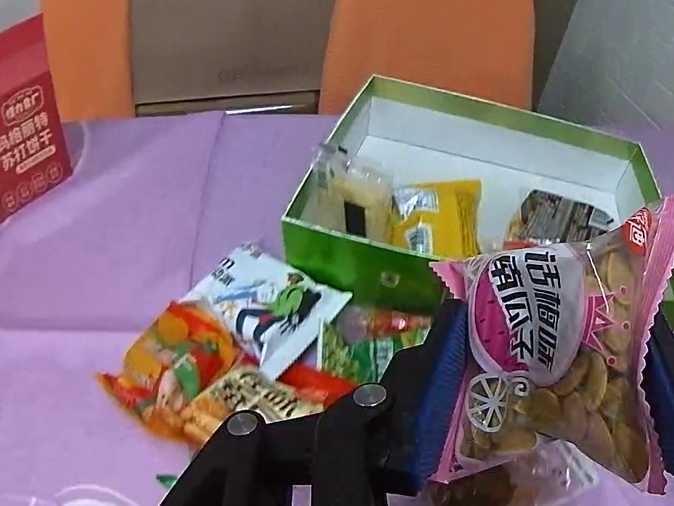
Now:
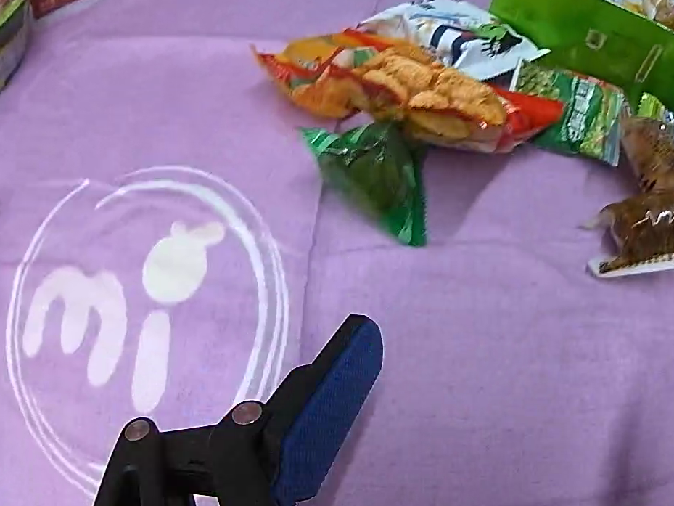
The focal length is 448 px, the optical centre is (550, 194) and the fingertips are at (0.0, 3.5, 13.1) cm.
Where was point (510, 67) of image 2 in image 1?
[313, 335]
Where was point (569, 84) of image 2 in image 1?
[367, 352]
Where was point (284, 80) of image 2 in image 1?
[133, 406]
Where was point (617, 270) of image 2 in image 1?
out of view
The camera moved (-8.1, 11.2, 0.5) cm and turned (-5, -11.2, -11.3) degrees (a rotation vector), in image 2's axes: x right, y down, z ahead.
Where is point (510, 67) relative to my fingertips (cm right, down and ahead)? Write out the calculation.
Match in image 1: (313, 335)
Lens distortion: too large to triangulate
Estimated depth ≈ 25.4 cm
Right of the camera ≈ -2.3 cm
Down from the camera ≈ -7.4 cm
Offset = (right, down, depth) − fingertips = (-2.3, -7.4, 25.4) − (0.0, 3.5, 13.1) = (-2.3, -10.9, 12.3) cm
Between the fingers? no
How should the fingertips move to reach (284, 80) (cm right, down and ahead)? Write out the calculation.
Match in image 1: (133, 406)
Lens distortion: too large to triangulate
Estimated depth ≈ 18.5 cm
Right of the camera ≈ -12.9 cm
Down from the camera ≈ -5.5 cm
Offset = (right, down, depth) − fingertips = (-12.9, -5.5, 18.5) − (0.0, 3.5, 13.1) = (-12.9, -9.0, 5.4) cm
Between the fingers? no
